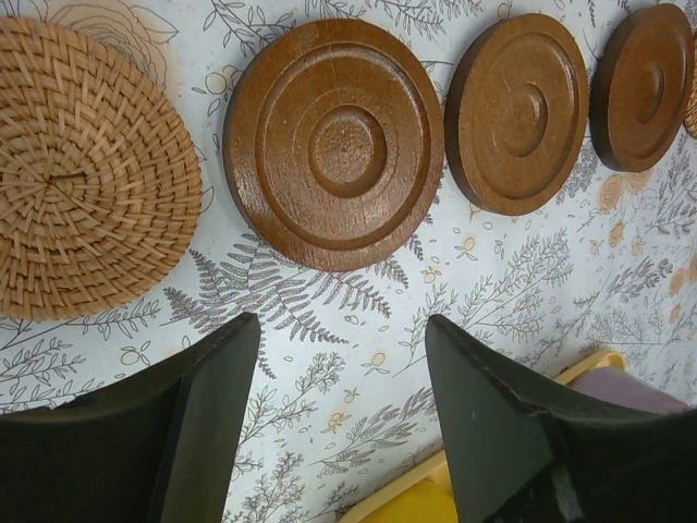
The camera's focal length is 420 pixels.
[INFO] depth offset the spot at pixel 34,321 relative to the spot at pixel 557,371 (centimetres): -19.2
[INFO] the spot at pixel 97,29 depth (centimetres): 14.2
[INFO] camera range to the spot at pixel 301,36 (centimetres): 16.5
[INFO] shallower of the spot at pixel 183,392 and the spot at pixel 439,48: spot at pixel 183,392
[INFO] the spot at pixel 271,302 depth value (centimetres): 20.1
